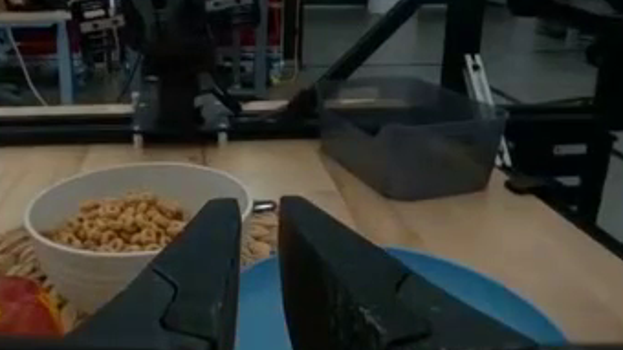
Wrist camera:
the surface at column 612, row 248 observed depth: 56 centimetres
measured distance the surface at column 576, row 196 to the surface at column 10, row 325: 81 centimetres
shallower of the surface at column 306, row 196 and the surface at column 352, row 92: The surface at column 306, row 196
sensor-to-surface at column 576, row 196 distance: 89 centimetres
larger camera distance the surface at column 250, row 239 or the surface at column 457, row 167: The surface at column 457, row 167
